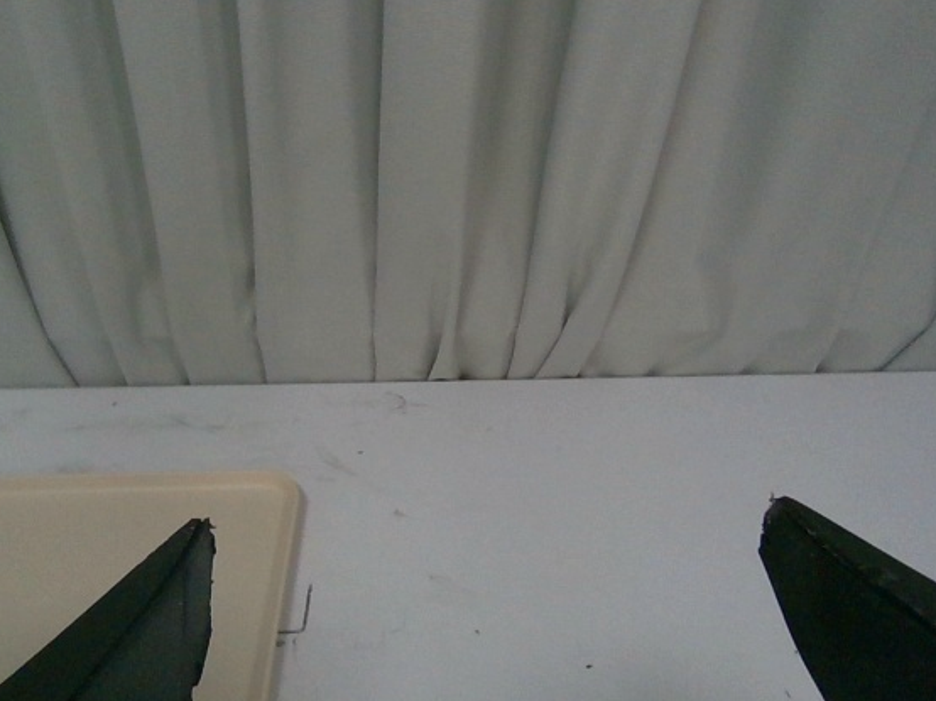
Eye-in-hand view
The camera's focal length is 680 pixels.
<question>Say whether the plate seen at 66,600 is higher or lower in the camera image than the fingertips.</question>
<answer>Lower.</answer>
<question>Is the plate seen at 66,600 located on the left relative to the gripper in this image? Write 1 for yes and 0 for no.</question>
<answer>1</answer>
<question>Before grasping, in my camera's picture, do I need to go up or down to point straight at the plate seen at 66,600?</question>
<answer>Down.</answer>
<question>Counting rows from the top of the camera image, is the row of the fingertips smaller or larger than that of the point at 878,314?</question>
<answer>Larger.</answer>
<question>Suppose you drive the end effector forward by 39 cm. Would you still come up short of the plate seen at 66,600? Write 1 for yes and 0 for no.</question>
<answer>0</answer>
